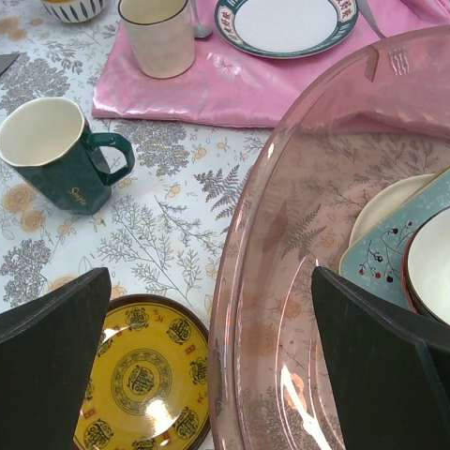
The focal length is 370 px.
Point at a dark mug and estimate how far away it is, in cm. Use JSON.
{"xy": [47, 141], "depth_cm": 34.0}
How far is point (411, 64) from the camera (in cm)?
29.3
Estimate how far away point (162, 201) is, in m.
0.418
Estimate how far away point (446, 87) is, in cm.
33.8
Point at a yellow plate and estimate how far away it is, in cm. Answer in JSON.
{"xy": [147, 397], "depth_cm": 31.7}
